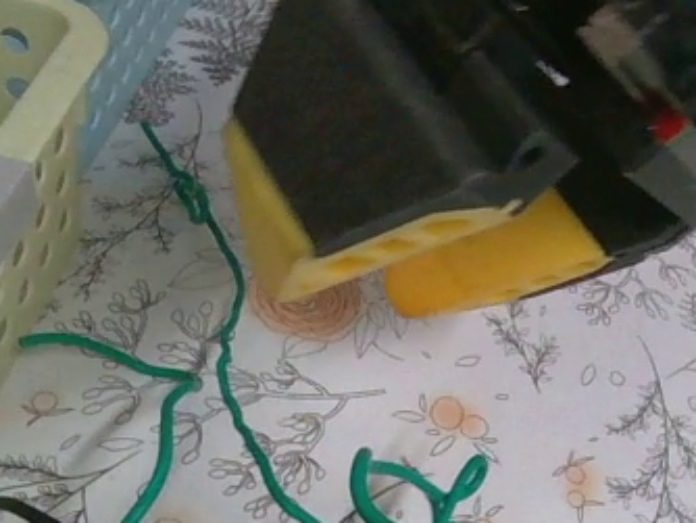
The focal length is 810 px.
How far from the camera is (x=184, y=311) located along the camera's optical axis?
0.898ft

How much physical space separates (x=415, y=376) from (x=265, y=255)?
0.378 feet

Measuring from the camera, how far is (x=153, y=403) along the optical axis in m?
0.25

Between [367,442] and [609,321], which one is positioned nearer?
[367,442]

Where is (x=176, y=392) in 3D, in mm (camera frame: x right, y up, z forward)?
(-51, -40, 251)

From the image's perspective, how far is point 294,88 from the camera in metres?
0.16

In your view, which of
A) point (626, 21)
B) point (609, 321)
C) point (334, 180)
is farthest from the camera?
point (609, 321)

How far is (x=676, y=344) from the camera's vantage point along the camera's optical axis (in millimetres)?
300

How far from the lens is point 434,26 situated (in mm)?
150

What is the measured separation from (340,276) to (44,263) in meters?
0.12

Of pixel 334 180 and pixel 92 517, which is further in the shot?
pixel 92 517

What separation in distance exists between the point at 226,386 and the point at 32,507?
63mm

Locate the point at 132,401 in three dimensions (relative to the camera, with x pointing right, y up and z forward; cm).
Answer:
(-6.3, -4.2, 24.7)

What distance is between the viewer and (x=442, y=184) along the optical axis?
13.6 centimetres

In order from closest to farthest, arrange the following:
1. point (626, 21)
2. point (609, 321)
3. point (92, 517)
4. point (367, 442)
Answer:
point (626, 21) < point (92, 517) < point (367, 442) < point (609, 321)

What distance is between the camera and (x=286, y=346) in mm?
270

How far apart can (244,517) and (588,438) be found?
0.382 feet

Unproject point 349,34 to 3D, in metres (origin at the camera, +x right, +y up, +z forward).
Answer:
(0.001, 0.040, 0.150)

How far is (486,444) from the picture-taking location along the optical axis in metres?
0.26

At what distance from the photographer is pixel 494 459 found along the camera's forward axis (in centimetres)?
25.2

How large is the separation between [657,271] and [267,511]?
193 mm

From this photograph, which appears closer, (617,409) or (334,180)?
(334,180)
